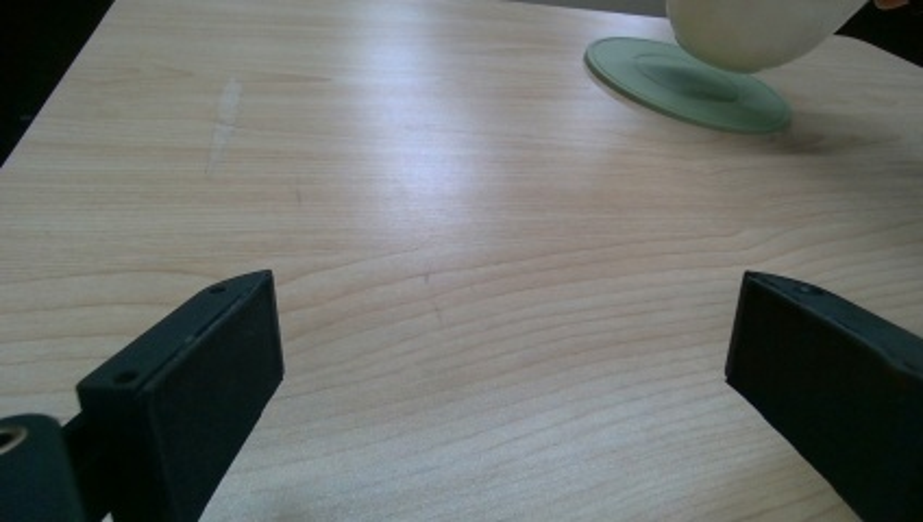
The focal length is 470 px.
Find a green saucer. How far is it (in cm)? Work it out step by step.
Pixel: (695, 88)
Edges: (590, 46), (787, 127)
Span in pixels = sqrt((787 - 590)**2 + (127 - 46)**2) = 213 px
Actual span ~ 15.8 cm
Distance = focal length * actual span / span in pixels = 470 * 15.8 / 213 = 34.9 cm
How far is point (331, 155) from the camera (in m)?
0.221
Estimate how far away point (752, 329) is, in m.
0.089
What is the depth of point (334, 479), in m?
0.120
